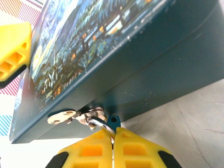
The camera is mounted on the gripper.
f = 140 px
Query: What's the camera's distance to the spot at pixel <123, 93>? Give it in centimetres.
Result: 7.3
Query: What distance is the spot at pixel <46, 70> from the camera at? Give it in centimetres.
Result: 8.5
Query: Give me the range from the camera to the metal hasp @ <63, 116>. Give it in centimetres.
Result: 7.3
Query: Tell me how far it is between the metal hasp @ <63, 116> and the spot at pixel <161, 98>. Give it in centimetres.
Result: 6.2
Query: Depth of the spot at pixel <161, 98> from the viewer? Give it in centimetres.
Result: 9.0
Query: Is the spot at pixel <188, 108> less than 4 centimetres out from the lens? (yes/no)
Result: no
